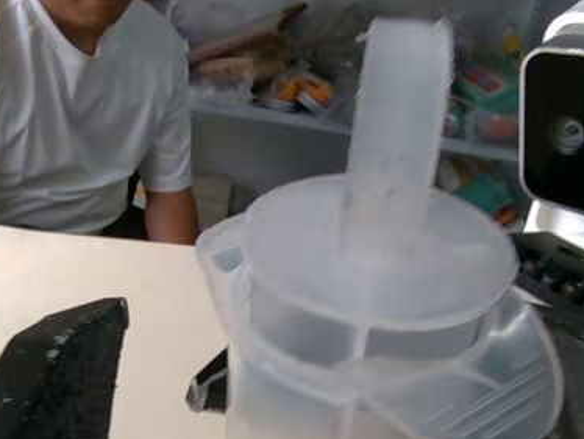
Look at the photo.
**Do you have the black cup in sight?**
No

**How far away from the viewer does the white shirt sit in centimetres? Reply in plain English.**
85.3 centimetres or so.

**What's the depth to the spot at column 106, row 350 in centimetres? Reply in plain English.**
Close to 9.3 centimetres.

